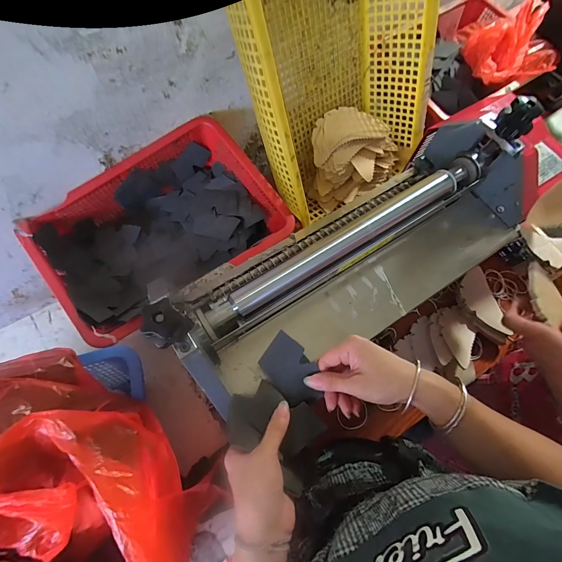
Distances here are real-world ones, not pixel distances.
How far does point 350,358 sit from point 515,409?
0.366 m

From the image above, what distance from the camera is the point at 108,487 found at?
295 millimetres

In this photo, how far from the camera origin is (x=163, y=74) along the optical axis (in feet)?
1.638

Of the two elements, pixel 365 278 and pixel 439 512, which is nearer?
pixel 439 512

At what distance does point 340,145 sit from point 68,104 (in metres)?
0.474

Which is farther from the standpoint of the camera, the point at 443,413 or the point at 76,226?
the point at 76,226

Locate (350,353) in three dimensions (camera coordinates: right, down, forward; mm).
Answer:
(76, 79, 335)

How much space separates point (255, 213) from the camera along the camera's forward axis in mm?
594

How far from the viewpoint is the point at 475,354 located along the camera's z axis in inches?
24.37

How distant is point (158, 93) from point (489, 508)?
2.165ft

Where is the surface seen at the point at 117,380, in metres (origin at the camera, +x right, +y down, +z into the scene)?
(-0.298, 0.182, 0.561)

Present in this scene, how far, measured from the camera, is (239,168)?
1.964 feet

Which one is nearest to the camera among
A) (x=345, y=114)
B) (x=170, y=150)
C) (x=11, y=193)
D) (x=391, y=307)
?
(x=391, y=307)

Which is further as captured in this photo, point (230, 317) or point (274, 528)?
point (230, 317)

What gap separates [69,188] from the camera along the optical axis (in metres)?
0.534

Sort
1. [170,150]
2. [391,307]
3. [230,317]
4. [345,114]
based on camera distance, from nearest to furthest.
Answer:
[230,317] → [391,307] → [170,150] → [345,114]

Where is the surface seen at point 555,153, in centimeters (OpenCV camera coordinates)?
(50.5, -23.5, 56.9)

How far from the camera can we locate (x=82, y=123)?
475mm

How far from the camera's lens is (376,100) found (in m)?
0.702

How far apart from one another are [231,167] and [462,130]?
41.3 centimetres

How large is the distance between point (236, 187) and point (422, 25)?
0.436 meters

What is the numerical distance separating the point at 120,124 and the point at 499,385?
796 millimetres

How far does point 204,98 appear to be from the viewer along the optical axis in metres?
0.587
